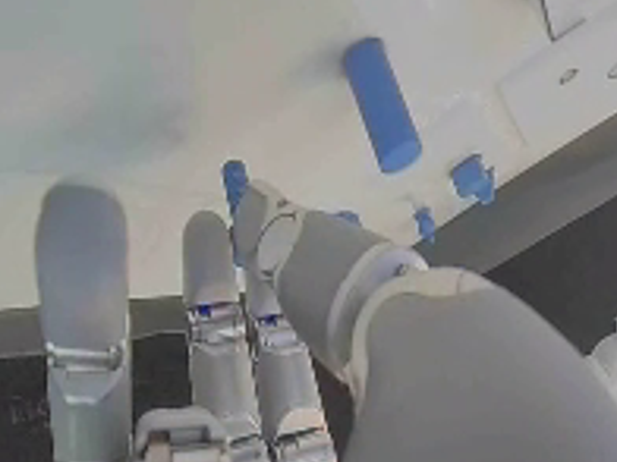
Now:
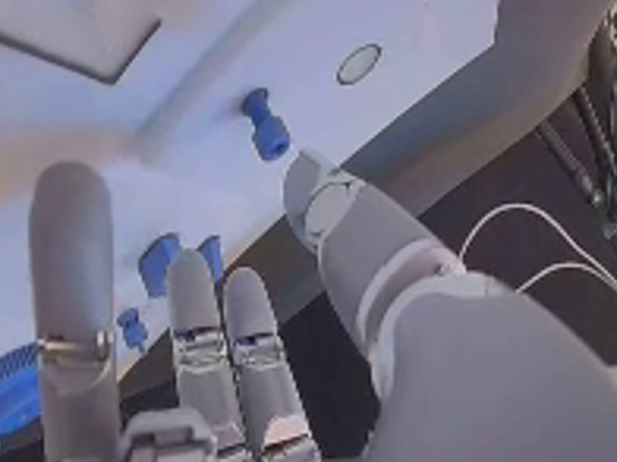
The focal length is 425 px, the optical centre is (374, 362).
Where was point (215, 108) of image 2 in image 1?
[547, 72]
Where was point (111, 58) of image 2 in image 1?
[558, 26]
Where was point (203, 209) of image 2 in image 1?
[500, 142]
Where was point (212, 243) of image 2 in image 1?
[491, 172]
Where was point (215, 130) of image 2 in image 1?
[538, 86]
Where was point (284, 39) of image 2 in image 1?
[595, 41]
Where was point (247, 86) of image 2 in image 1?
[566, 63]
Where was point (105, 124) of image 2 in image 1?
[499, 59]
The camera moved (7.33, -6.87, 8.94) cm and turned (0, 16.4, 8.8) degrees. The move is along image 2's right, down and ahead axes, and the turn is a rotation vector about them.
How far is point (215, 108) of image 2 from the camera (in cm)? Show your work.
Same point in image 1: (547, 72)
Lens distortion: too large to triangulate
Depth by eye ≈ 14.1 cm
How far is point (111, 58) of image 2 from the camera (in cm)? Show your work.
Same point in image 1: (558, 26)
Lens distortion: too large to triangulate
Depth by eye ≈ 7.5 cm
